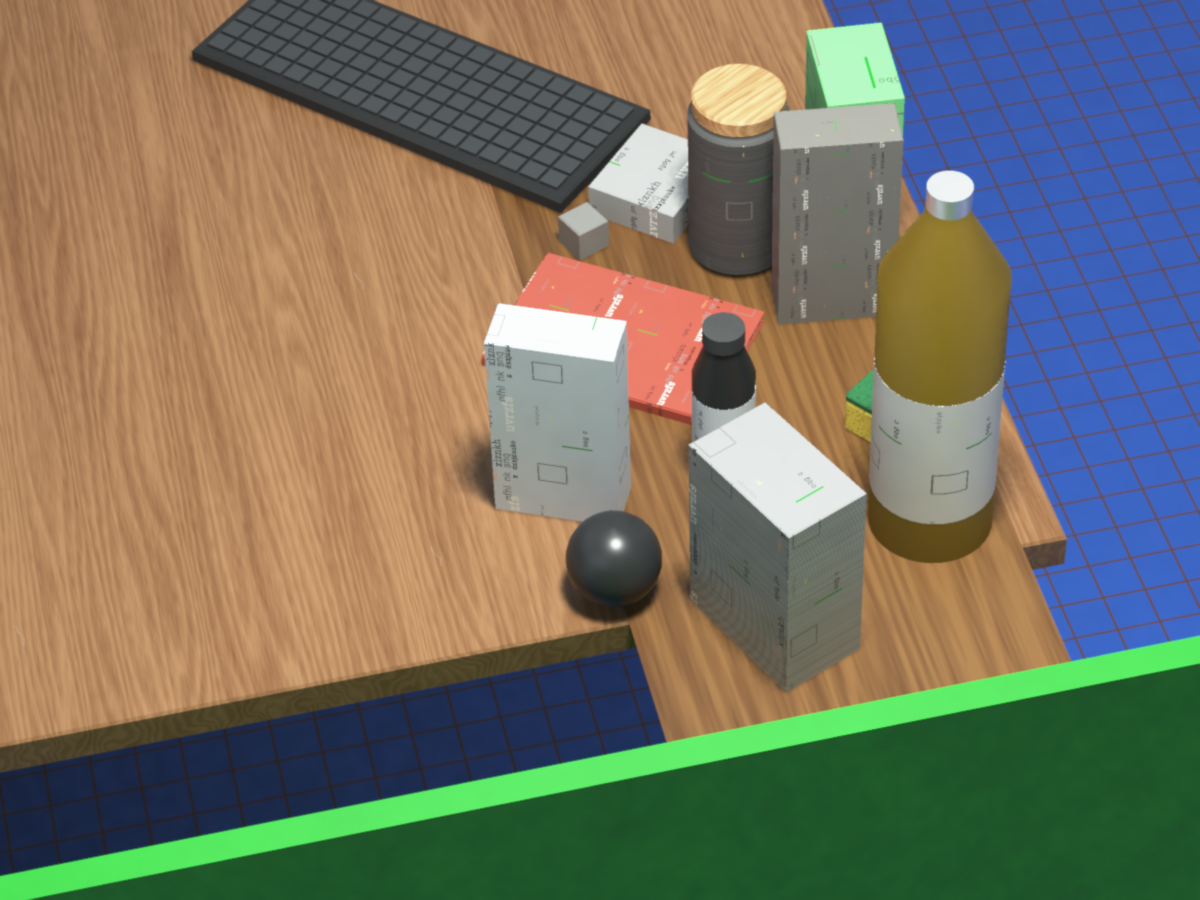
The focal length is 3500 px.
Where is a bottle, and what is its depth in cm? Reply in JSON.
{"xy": [938, 380], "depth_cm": 231.4}
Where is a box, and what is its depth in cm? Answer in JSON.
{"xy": [776, 546], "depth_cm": 227.3}
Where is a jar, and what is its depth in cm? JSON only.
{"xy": [732, 167], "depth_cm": 256.8}
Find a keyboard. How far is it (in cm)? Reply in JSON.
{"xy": [428, 92], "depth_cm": 279.0}
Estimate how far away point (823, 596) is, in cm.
231.9
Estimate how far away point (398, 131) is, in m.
2.76
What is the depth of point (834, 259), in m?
2.57
